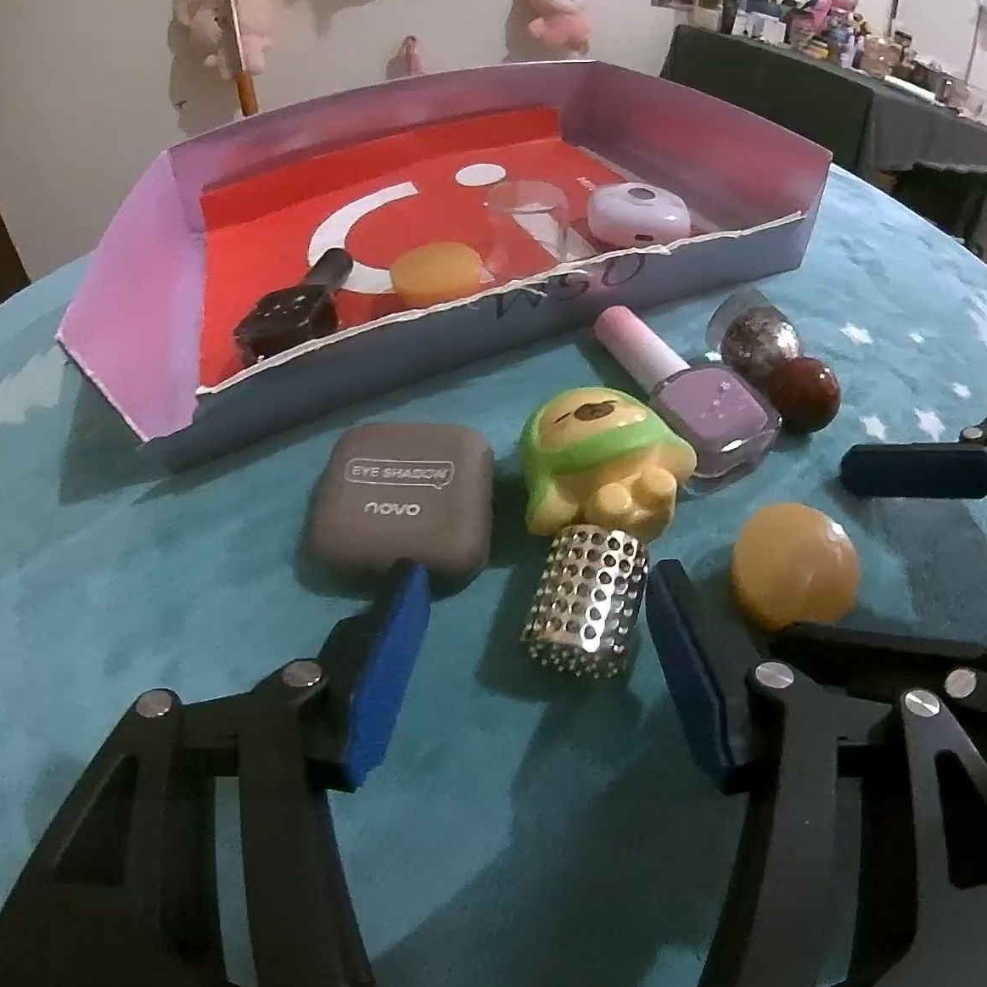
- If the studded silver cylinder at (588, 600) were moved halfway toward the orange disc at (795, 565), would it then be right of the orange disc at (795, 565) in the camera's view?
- no
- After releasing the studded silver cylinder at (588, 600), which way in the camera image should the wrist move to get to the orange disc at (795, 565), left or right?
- right
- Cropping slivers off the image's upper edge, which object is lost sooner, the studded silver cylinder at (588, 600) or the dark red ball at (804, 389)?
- the dark red ball
